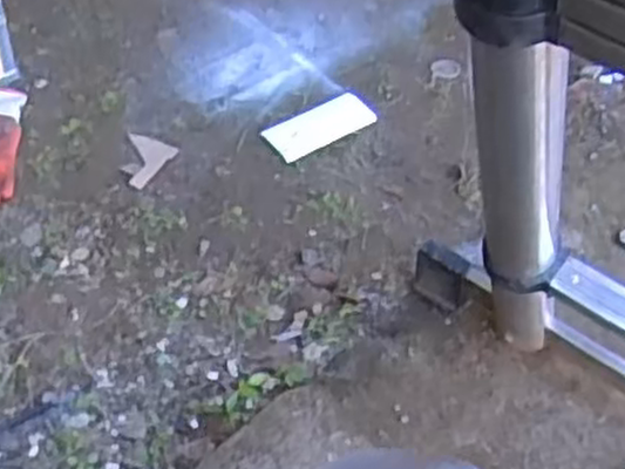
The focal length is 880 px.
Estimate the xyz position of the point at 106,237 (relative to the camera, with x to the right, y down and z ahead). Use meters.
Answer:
(-0.267, 0.004, 1.149)

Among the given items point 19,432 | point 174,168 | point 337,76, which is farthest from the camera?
point 337,76

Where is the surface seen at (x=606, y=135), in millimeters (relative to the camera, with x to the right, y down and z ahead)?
(428, -144, 1267)

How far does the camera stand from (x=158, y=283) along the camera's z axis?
3.610 feet

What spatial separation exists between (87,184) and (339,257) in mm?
361

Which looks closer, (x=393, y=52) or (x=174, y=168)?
(x=174, y=168)

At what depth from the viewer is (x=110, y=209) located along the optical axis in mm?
1181

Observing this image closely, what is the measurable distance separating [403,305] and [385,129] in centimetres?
31.8

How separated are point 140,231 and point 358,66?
0.448 metres

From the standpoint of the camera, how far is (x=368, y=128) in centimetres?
129.5

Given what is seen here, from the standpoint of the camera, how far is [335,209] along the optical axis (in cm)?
118.5

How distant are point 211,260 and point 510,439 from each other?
0.432 metres

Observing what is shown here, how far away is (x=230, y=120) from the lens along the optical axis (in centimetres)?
129.0

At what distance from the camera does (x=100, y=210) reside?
1179 mm

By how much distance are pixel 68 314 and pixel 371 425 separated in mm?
391

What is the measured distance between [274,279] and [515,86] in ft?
1.867

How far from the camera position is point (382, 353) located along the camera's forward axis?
3.341ft

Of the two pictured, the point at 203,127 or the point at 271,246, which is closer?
the point at 271,246

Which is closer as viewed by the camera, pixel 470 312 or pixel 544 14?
pixel 544 14

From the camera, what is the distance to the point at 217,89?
1.330m

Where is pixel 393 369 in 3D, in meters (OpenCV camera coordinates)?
(0.092, 0.154, 1.000)

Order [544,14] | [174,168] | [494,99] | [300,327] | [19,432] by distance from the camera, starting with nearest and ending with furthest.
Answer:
1. [544,14]
2. [494,99]
3. [19,432]
4. [300,327]
5. [174,168]

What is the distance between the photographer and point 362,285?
1103 millimetres
